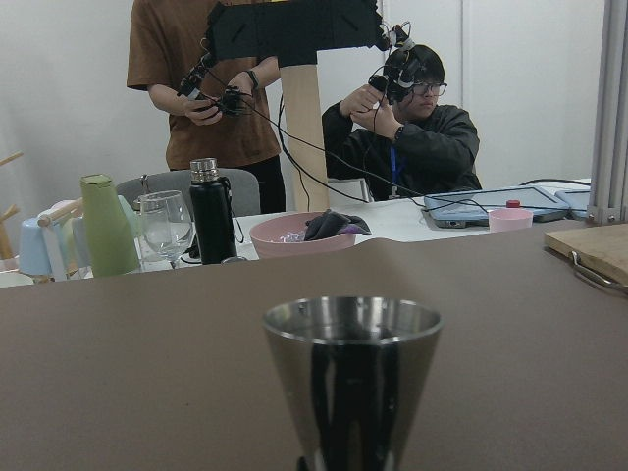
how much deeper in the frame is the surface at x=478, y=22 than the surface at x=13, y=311 1919 mm
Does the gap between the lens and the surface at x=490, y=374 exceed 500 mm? no
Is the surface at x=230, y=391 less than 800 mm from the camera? yes
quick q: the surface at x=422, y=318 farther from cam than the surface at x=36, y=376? no
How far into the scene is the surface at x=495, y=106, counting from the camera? 2615 mm
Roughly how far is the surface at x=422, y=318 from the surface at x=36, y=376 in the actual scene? 383 mm
